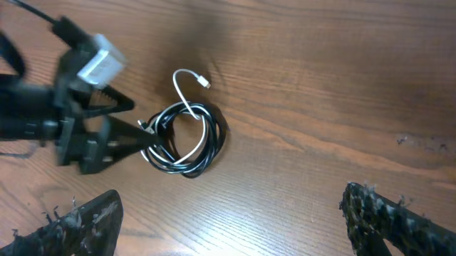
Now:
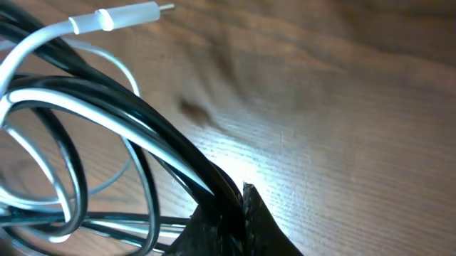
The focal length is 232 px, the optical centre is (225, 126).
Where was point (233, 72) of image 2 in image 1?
[238, 147]
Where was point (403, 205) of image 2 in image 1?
[345, 238]
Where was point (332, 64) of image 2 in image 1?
[295, 146]
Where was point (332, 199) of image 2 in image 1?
[300, 234]
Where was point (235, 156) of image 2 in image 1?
[236, 201]
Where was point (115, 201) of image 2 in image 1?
[143, 236]
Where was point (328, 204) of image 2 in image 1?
[298, 238]
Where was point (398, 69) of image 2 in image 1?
[331, 150]
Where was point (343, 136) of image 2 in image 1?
[304, 190]
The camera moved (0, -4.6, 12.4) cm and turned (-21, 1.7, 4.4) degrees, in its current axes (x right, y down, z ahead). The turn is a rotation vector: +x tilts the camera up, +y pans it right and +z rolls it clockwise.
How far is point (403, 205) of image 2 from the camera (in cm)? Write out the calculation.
Same point in image 1: (345, 238)
Lens distortion: small
With the camera's turn undone = (345, 238) rotated by (21, -1.7, -4.4) degrees = (330, 137)
Parallax in x = 330 − 403 = -73 px
Pixels from centre = 330 − 225 = 105 px
Depth = (focal length × move right − pixels from centre × move ahead) ÷ parallax = (232 × 0 − 105 × 12.4) ÷ (-73) = (0 − 1302) ÷ (-73) = -1302 ÷ (-73) = 17.8 cm
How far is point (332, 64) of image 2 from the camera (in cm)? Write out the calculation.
Same point in image 1: (295, 146)
Lens distortion: small
With the camera's turn undone = (295, 146) rotated by (21, -1.7, -4.4) degrees = (288, 54)
Parallax in x = 288 − 332 = -44 px
Pixels from centre = 288 − 225 = 63 px
Depth = (focal length × move right − pixels from centre × move ahead) ÷ parallax = (232 × 0 − 63 × 12.4) ÷ (-44) = (0 − 781.2) ÷ (-44) = -781.2 ÷ (-44) = 17.8 cm
